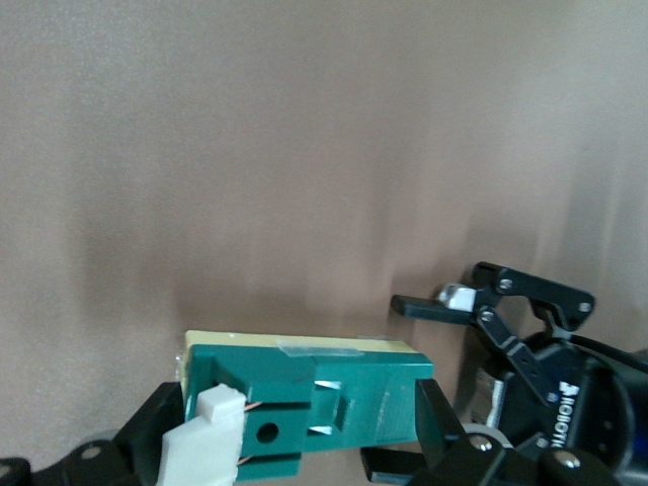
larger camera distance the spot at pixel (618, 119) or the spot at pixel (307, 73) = the spot at pixel (618, 119)
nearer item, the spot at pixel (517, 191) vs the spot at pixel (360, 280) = the spot at pixel (360, 280)
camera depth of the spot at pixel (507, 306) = 26 cm
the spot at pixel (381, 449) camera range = 23 cm
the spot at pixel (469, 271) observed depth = 24 cm
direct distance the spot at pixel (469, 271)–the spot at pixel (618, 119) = 16 cm
